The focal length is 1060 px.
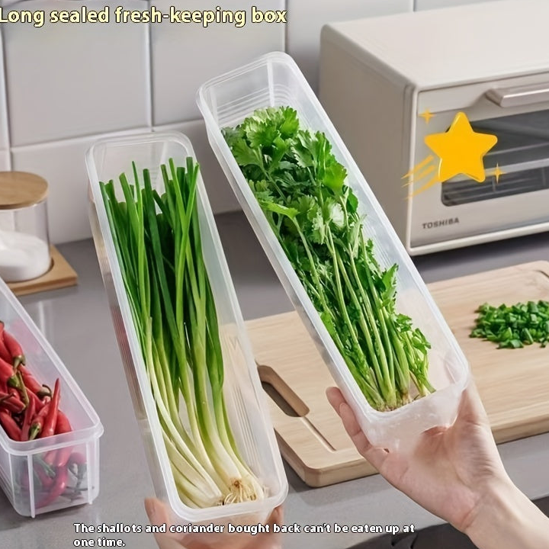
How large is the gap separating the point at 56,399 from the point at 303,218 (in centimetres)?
32

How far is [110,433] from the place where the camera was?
3.98 ft

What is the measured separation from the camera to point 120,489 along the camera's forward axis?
1.13 m

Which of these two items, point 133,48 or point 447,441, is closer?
point 447,441

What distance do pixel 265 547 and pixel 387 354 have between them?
21 cm

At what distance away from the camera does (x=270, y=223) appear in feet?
3.44

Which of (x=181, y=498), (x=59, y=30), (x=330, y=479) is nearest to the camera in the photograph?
(x=181, y=498)

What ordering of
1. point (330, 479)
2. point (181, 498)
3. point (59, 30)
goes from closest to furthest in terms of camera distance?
point (181, 498) → point (330, 479) → point (59, 30)

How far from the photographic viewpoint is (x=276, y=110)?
3.69 feet

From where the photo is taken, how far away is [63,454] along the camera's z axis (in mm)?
1069

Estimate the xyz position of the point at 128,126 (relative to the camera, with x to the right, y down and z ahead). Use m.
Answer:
(-0.21, -0.22, 1.55)

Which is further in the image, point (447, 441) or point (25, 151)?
point (25, 151)

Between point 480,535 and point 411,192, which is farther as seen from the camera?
point 411,192

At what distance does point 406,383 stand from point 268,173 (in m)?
0.25

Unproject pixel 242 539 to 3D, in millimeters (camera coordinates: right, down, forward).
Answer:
(-29, 236, 949)

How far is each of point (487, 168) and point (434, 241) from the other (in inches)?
5.0

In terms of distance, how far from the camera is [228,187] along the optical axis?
1677mm

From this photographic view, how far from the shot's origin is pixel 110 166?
3.88 feet

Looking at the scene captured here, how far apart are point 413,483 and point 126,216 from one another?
0.39 m

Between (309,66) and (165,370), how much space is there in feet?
2.49

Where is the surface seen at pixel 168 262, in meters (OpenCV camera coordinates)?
(-0.11, -0.01, 1.08)

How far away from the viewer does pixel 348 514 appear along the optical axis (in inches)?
43.3

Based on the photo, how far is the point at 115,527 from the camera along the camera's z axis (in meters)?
1.08
